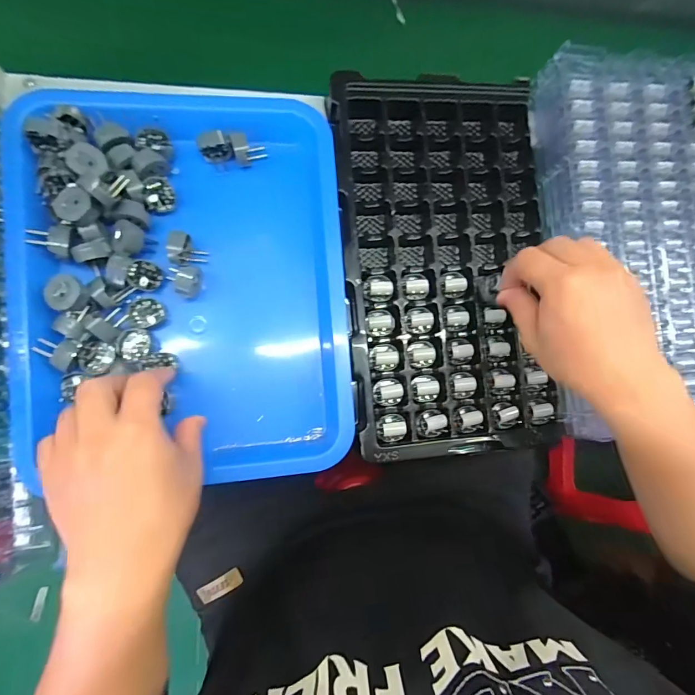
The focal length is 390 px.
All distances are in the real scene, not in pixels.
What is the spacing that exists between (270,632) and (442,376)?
0.255 meters

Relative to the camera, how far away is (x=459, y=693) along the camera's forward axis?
21.1 centimetres

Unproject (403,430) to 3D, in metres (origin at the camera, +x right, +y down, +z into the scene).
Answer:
(0.054, 0.077, 0.353)

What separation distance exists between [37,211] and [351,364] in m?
0.282

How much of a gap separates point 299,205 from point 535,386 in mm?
291

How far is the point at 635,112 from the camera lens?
373 millimetres

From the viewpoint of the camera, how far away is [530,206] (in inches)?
15.28

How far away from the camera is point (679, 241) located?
0.375 meters

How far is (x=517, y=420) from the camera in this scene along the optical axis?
365 millimetres

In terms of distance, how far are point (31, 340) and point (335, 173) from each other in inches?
11.20

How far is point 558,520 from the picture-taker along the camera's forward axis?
1017 mm

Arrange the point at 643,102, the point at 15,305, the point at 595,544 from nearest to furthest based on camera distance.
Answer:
the point at 15,305 → the point at 643,102 → the point at 595,544

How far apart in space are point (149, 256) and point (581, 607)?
1259mm

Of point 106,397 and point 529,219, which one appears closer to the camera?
point 106,397

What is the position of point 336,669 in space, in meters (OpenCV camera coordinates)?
(-0.006, 0.204, 0.239)

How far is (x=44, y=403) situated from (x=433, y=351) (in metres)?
0.331

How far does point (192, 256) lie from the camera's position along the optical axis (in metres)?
0.375

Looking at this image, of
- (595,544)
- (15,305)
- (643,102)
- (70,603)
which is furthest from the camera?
(595,544)

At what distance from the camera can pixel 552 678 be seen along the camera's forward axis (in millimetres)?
217

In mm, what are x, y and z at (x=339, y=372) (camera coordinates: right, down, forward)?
(-5, 23, 348)

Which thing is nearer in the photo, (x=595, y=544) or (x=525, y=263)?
(x=525, y=263)

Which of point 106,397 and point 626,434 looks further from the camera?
point 106,397

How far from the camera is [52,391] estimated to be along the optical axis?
0.339 meters
